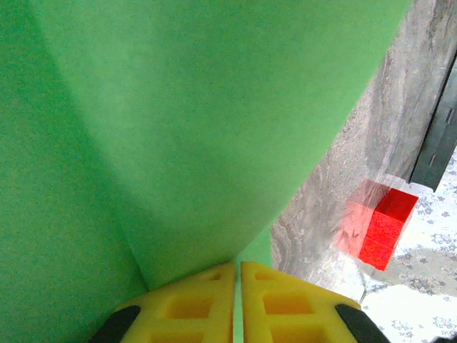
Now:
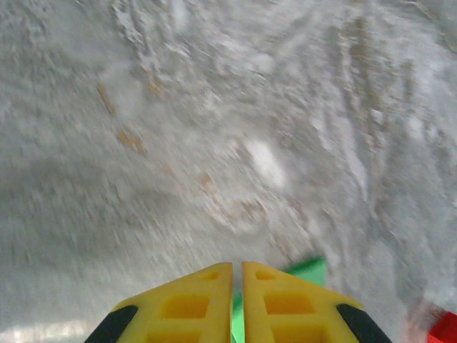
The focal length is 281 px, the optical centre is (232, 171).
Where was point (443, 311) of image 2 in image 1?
[388, 187]
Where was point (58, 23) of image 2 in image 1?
out of view
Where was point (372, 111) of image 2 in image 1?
out of view
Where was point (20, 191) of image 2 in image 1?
out of view
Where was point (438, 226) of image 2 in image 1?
[416, 62]
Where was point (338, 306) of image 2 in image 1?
on the gripper
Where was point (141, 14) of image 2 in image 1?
out of view
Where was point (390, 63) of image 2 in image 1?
out of view
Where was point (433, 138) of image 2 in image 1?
out of view
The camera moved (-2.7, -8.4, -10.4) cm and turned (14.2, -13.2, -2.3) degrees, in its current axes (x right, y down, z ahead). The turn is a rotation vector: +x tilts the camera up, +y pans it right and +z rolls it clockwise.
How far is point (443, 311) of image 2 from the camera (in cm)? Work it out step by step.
Same point in image 1: (388, 187)
Lens distortion: small
Without the rotation = (388, 187) rotated by (-14.2, 13.2, 2.3) degrees = (497, 279)
Shift in x = 497 - 443 = 54 px
Pixels from centre = 497 - 232 = 265 px
Depth = (focal length · move right - pixels from centre · move ahead) / shift = (281 · (-2.7) - 265 · (-10.4)) / 54 = (-758.7 - (-2756)) / 54 = 1997.3 / 54 = 37.0 cm
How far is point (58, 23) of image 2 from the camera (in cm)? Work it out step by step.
Same point in image 1: out of view, so can't triangulate
Depth by eye ≈ 7.6 cm
